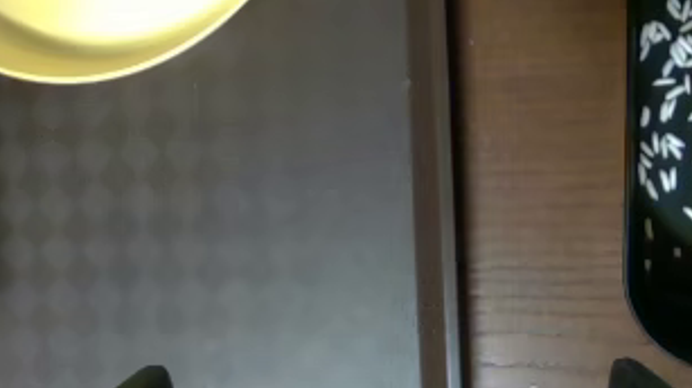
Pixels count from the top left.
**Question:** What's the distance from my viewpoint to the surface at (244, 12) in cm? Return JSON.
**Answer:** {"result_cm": 25.2}

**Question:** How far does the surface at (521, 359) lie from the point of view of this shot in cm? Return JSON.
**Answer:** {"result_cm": 24.4}

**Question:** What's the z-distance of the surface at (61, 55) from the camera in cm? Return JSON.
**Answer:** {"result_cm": 26.3}

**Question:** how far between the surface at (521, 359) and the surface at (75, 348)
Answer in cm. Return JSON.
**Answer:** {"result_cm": 16.4}

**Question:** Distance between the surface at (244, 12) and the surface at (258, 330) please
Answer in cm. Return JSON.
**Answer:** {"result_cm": 11.1}

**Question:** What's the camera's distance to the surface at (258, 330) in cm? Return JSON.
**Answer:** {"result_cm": 26.3}

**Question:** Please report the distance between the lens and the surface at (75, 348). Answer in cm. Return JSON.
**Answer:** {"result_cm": 28.1}

